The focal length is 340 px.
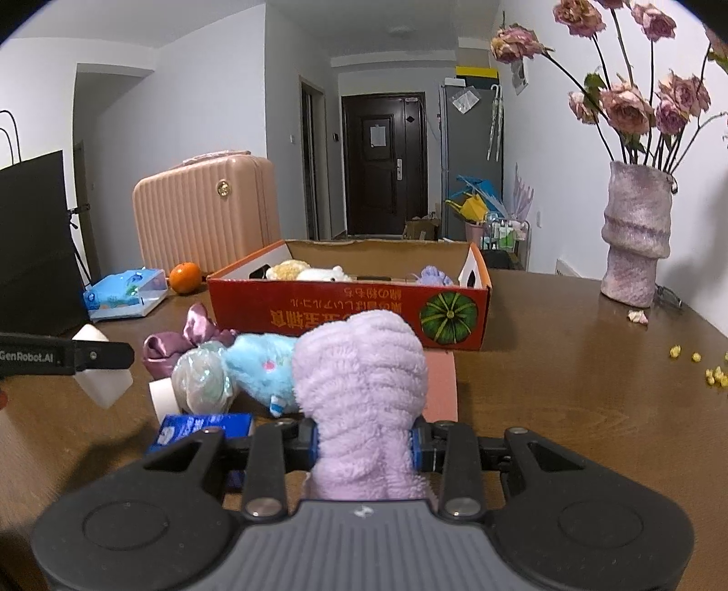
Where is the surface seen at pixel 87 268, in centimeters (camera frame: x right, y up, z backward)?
(-230.7, 49.6, -207.2)

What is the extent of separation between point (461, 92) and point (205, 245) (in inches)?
110.94

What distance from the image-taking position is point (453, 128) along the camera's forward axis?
2509 millimetres

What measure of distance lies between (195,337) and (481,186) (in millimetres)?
2526

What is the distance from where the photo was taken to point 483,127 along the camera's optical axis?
2.442 m

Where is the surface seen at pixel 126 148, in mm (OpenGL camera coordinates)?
(-2614, 1968, -2619)

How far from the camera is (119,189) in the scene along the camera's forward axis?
2.852m

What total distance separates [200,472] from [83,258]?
3057 millimetres

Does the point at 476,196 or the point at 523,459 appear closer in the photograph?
the point at 523,459

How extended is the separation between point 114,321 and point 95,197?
4144 millimetres

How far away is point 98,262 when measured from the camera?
3.358m

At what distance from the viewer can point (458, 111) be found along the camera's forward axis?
2.425m

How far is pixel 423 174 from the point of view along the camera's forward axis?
432.5 cm

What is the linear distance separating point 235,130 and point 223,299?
9.203 ft

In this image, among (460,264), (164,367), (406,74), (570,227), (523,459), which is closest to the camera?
(523,459)

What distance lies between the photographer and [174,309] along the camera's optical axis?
491 millimetres

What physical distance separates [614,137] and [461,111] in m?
2.145

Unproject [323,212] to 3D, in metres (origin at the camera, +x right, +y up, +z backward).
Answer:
(-0.499, 1.374, -3.864)

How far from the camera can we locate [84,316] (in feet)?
1.525

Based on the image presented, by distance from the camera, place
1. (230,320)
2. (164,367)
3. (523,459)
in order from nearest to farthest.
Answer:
(523,459) → (164,367) → (230,320)

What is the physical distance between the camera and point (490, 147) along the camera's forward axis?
2515 millimetres

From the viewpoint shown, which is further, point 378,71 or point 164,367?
point 378,71

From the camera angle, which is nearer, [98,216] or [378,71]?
[98,216]
